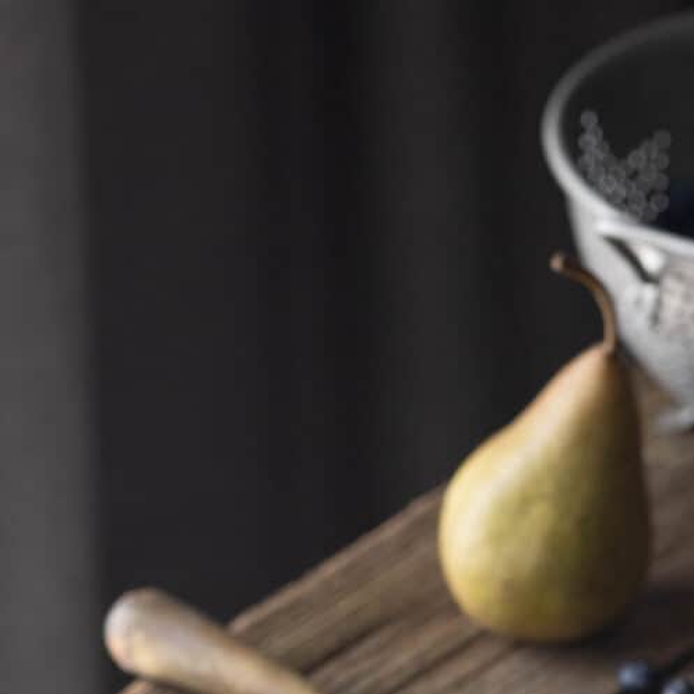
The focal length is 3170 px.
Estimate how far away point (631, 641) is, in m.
1.048
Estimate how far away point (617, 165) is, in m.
1.141
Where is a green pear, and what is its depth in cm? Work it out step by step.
Pixel: (556, 504)
Opposite edges: (515, 637), (606, 293)
Size in the image = √((606 − 515)² + (637 − 293)²) = 356 px
Actual size ≈ 11.5 cm
Distance from the camera = focal length × actual size ÷ size in the image = 3170 × 11.5 ÷ 356 = 102.4 cm
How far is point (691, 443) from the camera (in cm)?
117.6
